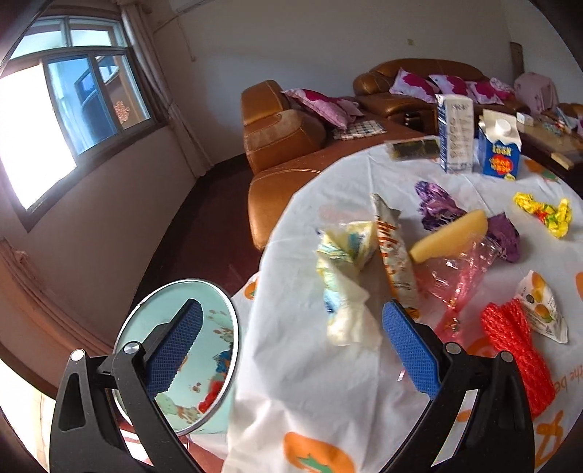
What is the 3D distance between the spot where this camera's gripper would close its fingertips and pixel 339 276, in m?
0.039

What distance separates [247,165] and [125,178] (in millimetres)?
1512

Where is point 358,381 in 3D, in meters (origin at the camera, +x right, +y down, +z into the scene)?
(0.046, 0.100, 0.129)

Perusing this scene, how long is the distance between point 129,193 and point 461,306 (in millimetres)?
1742

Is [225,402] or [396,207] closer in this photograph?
[225,402]

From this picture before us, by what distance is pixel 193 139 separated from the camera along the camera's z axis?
2119 millimetres

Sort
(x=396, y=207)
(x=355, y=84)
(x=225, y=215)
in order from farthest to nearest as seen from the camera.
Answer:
(x=355, y=84)
(x=225, y=215)
(x=396, y=207)

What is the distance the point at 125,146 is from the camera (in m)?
1.252

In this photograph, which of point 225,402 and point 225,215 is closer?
point 225,402

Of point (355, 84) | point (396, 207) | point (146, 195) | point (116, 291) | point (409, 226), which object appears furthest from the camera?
point (355, 84)

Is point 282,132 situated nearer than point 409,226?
No

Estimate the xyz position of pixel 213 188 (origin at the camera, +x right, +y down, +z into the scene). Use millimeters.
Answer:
(-852, -556, 2314)

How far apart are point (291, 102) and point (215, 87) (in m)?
1.376

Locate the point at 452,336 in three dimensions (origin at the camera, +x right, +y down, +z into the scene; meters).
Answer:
(0.107, 0.064, 0.111)

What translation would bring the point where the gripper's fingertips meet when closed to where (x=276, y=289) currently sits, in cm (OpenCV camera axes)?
(-1.5, 1.5, 8.6)

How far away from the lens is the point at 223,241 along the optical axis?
1511 mm

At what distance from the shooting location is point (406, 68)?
1.679 metres

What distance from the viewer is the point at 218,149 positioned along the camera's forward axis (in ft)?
7.935

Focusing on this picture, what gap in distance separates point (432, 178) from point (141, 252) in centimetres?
160.1

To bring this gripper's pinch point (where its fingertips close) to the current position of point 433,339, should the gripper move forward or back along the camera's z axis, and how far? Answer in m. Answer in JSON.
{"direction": "back", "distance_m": 0.063}

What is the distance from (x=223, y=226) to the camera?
1670 mm

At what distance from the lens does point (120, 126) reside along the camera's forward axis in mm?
1238

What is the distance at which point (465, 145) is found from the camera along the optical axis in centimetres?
25.7

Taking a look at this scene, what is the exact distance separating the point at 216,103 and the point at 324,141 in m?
1.683

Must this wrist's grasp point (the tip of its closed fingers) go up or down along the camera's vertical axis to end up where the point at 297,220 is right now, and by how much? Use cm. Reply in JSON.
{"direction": "up", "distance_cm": 6.0}

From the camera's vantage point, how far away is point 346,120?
51.06 inches

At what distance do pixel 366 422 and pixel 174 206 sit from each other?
2075mm
